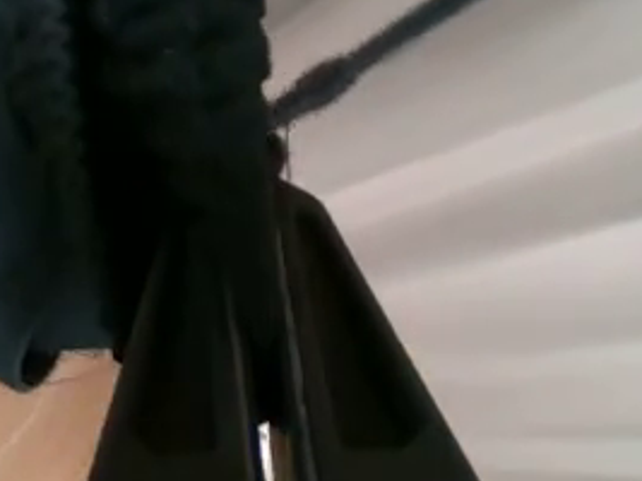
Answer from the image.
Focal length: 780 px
> Give the 3D distance separating the spot at 614,159 and the spot at 568,131. In centimeters, please. Round it.
about 5 centimeters
> Which has the larger depth value, the spot at 393,220 or the spot at 568,131?
the spot at 393,220
> Relative to the camera, is the spot at 614,159 farther off than the spot at 520,366?
no
> What is the distance between the camera and the spot at 506,381? In centimeters, please. Round it.
about 126 centimeters
> which of the spot at 20,402 and the spot at 532,217 does the camera see from farther away
the spot at 20,402
> Determine the distance from the spot at 393,220 to the spot at 532,217. In centimeters, please. Round it.
about 20 centimeters
> distance from the spot at 506,381 to the spot at 520,366? In centimeters, please. Round it.
about 6 centimeters
